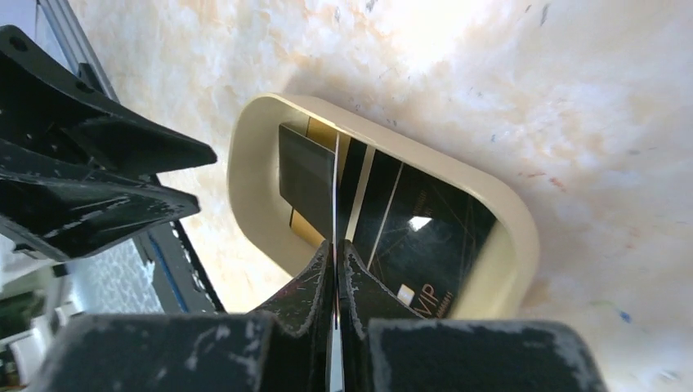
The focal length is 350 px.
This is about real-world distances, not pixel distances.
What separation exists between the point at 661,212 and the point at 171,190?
22.6cm

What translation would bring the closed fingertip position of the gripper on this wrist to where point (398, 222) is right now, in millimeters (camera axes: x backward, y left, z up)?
(-51, -33, 7)

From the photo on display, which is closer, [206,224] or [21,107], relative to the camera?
[21,107]

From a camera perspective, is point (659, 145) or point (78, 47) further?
point (78, 47)

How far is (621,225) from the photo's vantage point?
5.66 inches

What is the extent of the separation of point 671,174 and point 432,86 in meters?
0.106

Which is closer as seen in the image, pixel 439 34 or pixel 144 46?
pixel 439 34

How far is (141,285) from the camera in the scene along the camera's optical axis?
491mm

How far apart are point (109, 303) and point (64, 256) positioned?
1.656 feet

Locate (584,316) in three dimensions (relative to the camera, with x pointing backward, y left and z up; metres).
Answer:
(-0.158, -0.107, -0.053)

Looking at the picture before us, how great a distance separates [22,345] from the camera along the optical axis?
33.77 inches

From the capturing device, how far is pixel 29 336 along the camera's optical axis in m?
0.876

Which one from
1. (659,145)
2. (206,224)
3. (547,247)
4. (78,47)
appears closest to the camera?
(659,145)

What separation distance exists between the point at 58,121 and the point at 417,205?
213 millimetres

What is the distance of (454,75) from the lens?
0.176m

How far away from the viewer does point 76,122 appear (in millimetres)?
205

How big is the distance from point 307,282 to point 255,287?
0.805 feet

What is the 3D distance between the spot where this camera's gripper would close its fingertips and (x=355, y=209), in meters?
0.070

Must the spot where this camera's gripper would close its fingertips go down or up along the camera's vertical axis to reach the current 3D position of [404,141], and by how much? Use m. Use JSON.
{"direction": "up", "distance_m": 0.049}

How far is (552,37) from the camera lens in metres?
0.148

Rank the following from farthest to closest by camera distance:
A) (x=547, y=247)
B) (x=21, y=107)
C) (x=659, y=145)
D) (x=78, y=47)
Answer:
(x=78, y=47) → (x=21, y=107) → (x=547, y=247) → (x=659, y=145)

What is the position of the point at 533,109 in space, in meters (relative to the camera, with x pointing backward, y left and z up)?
(-0.157, -0.083, 0.040)

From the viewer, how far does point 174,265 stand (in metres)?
0.422

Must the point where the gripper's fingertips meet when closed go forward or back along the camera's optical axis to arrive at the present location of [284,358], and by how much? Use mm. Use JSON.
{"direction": "back", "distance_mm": 112}

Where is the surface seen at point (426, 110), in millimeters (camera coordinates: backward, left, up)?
(-188, -43, 47)

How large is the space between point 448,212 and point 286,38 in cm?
16.3

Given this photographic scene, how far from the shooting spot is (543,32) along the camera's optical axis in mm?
149
